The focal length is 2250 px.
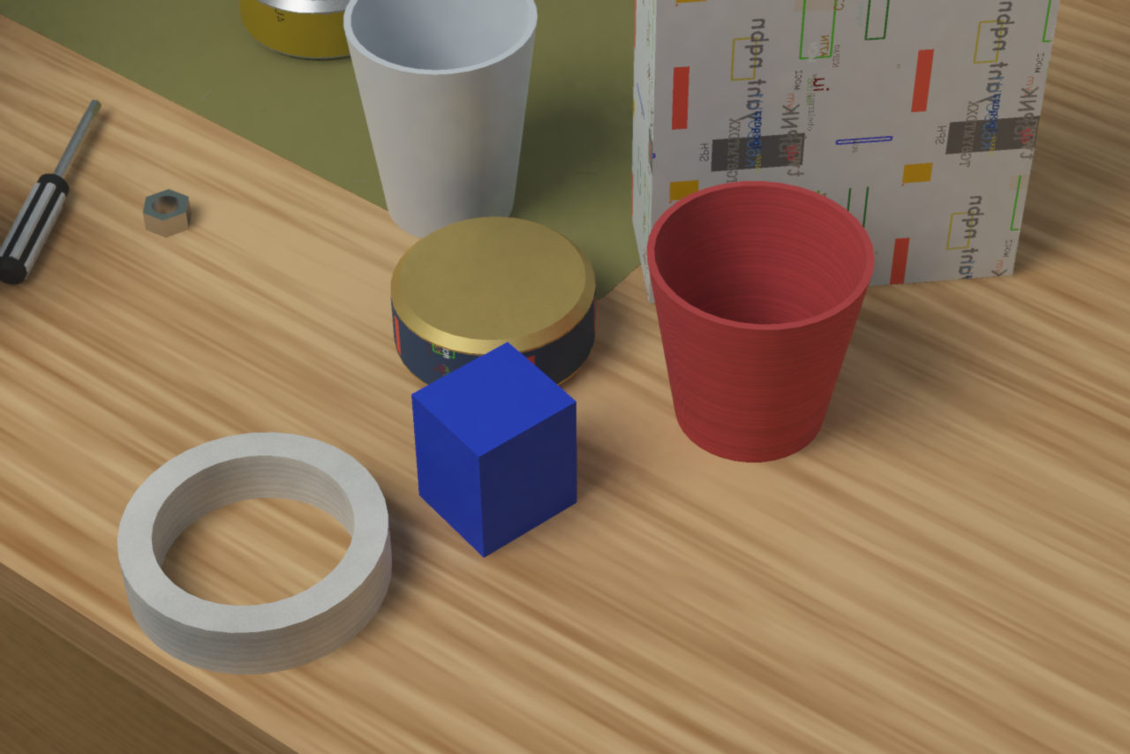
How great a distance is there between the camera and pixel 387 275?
0.98 metres

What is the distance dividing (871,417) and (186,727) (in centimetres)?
105.6

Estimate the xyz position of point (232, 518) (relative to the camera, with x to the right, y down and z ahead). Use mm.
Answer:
(-130, 55, 880)

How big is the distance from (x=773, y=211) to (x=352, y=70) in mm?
281

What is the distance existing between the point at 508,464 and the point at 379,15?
0.788 ft

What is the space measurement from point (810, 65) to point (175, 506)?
0.991 feet

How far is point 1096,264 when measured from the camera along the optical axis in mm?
985

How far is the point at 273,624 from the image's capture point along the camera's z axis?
2.659 feet

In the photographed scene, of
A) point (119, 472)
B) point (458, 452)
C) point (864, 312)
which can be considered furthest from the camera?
point (864, 312)

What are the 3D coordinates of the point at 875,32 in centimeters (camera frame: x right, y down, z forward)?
(12.1, -13.5, 88.0)

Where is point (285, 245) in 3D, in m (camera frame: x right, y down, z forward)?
(-0.124, -0.058, 0.998)

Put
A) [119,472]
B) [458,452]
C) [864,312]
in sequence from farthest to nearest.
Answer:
[864,312] → [119,472] → [458,452]

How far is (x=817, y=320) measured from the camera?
83.5 centimetres

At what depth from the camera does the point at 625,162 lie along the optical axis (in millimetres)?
1038

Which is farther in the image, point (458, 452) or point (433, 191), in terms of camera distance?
point (433, 191)

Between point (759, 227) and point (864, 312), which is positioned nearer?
point (759, 227)

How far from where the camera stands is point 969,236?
0.96m

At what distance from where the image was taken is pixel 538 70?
1090 mm

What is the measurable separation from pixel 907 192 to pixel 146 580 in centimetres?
35.2

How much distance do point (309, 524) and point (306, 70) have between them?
0.978 ft

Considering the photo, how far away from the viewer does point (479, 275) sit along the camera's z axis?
0.93 metres

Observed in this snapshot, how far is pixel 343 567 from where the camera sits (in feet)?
2.72
